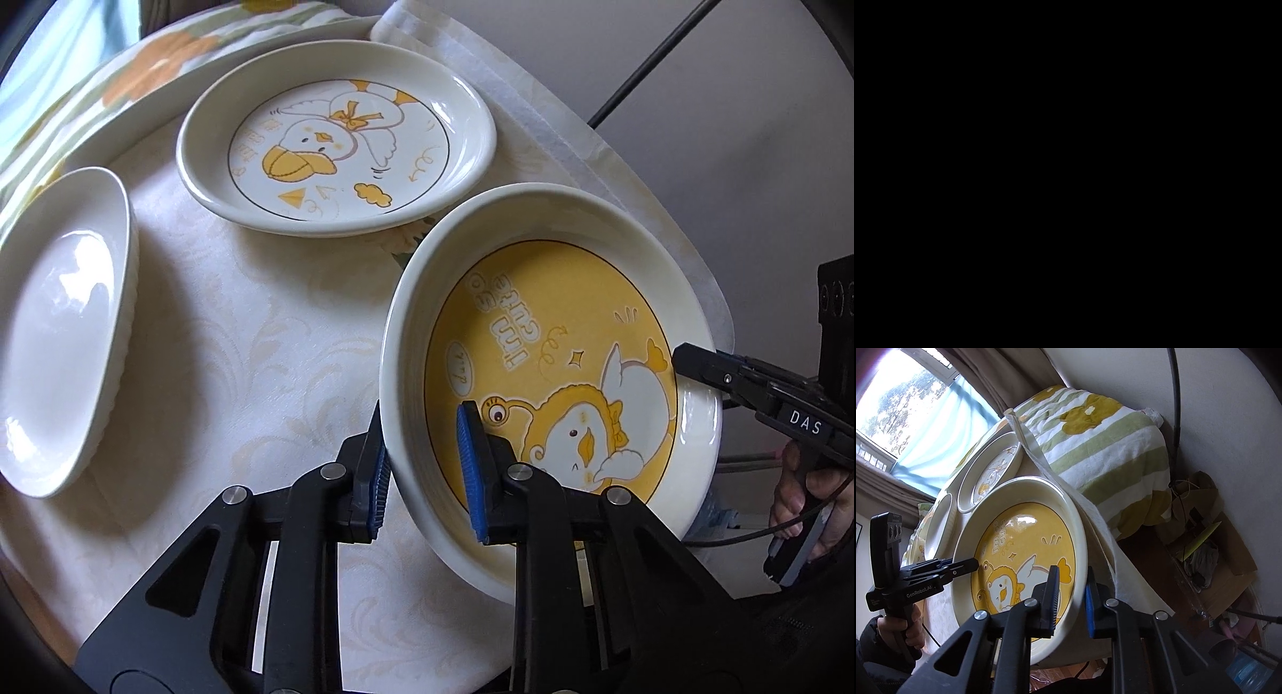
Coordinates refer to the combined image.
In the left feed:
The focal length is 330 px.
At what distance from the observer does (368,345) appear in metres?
0.138

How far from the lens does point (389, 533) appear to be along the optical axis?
116 millimetres

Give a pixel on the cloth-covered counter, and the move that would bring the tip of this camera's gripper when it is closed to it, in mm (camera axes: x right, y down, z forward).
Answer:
(255, 331), offset (-73, -32, -3)

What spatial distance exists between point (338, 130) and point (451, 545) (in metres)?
0.210

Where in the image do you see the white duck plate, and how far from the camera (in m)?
(335, 150), 0.162 m

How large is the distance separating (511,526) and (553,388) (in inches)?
3.33

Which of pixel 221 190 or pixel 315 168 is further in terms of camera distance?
pixel 315 168

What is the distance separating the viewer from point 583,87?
44.9 centimetres

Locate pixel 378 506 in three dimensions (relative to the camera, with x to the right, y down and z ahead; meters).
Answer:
(-0.012, 0.045, 0.073)

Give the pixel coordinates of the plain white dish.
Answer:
(64,331)

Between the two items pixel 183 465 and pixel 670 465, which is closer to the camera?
pixel 183 465

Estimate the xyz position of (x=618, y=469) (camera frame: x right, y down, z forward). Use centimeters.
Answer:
(9.5, 7.1, 13.2)

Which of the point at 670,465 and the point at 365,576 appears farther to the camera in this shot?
the point at 670,465

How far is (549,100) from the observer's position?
15.4cm

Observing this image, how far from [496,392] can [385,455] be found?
0.060 meters

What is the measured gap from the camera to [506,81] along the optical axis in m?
0.162

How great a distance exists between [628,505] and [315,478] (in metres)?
0.079

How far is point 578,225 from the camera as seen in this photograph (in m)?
0.156

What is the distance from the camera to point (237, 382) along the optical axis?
120mm

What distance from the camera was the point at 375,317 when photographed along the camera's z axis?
0.467ft

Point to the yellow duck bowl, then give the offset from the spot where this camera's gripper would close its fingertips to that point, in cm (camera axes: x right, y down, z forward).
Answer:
[555, 341], offset (6.0, -2.8, 1.4)
